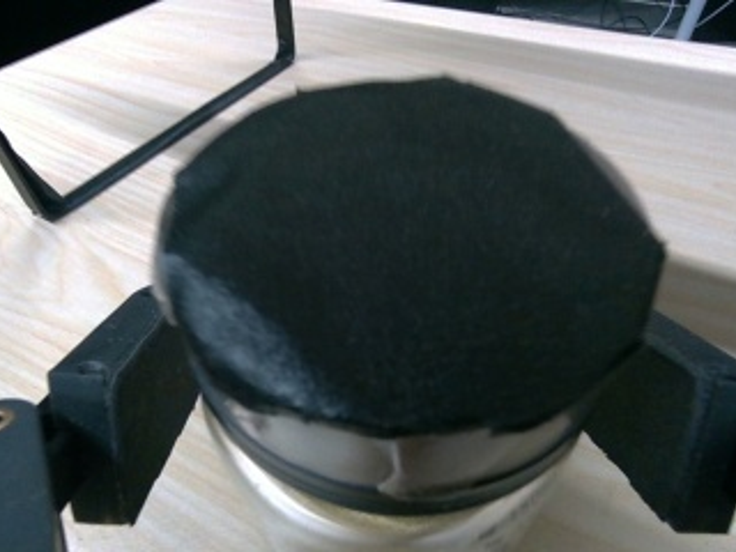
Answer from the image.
is point (134,28) closer than 20 cm to the camera
Nope
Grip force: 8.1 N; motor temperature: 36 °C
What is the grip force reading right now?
The grip force reads 8.1 N.
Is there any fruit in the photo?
No, there is no fruit in view.
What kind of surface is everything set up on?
It is a light surface with a wood-grain look.
Give the depth of the black felt-covered cap @ (405,242) relative to the camera.
Roughly 5.0 cm
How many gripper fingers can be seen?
Two gripper fingers.
